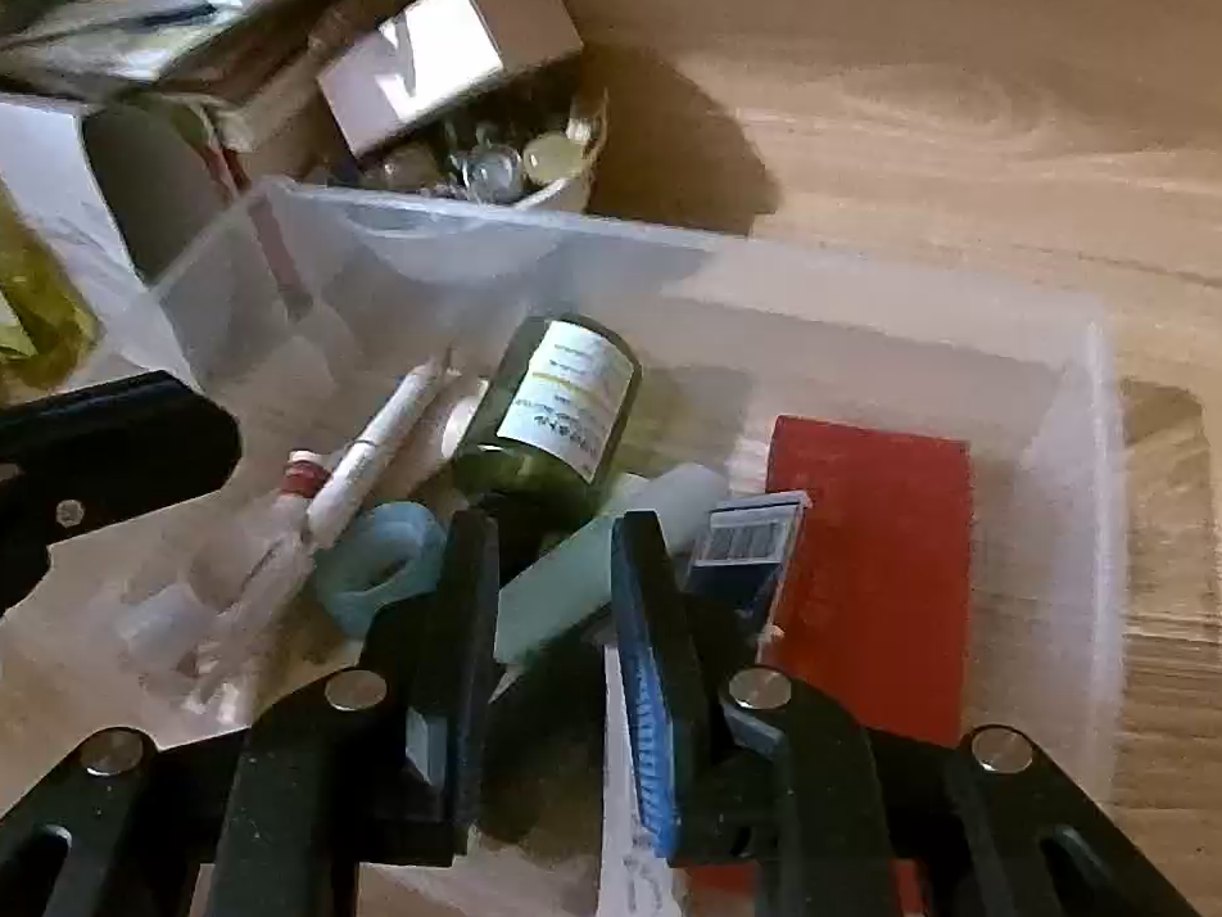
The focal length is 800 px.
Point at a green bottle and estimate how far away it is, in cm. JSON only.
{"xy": [534, 456], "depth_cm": 19.8}
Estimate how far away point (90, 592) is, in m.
0.206
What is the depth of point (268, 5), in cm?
24.1
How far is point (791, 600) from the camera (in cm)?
16.3
